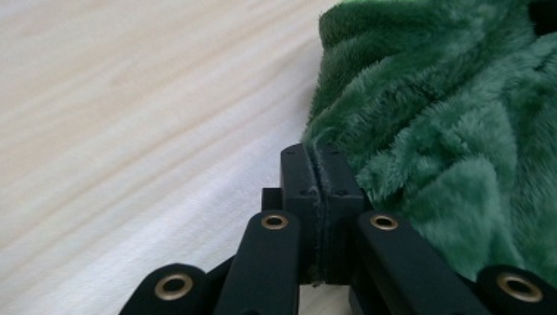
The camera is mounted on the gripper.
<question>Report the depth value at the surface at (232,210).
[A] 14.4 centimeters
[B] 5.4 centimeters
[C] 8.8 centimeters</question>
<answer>A</answer>
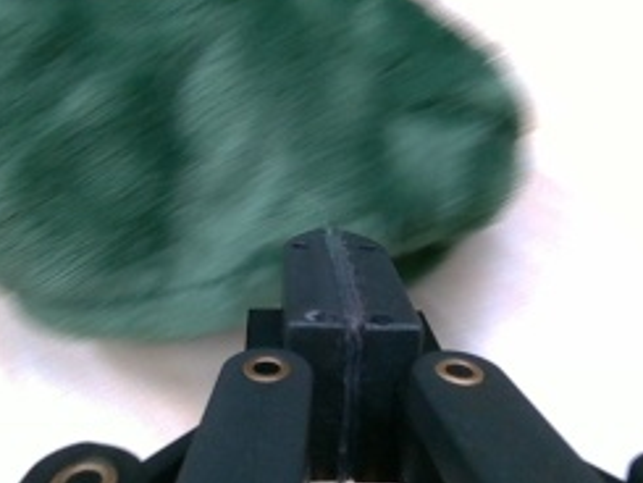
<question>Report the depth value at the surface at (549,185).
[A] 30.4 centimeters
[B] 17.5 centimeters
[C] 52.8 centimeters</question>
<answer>B</answer>
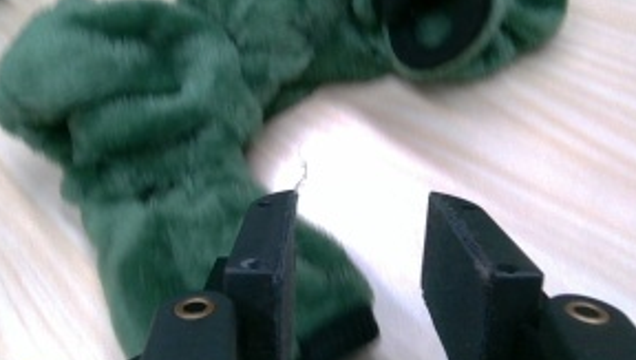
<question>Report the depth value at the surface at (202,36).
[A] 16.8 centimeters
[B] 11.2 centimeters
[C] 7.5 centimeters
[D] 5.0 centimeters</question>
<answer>A</answer>
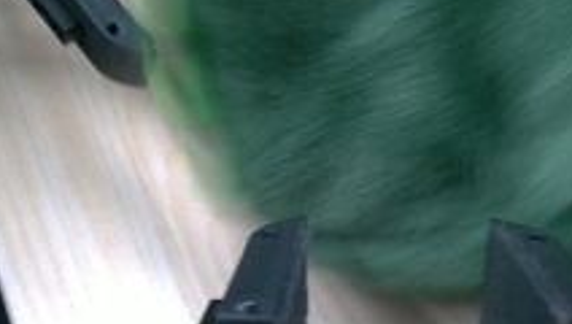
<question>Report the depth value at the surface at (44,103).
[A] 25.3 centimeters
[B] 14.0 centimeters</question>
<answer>A</answer>
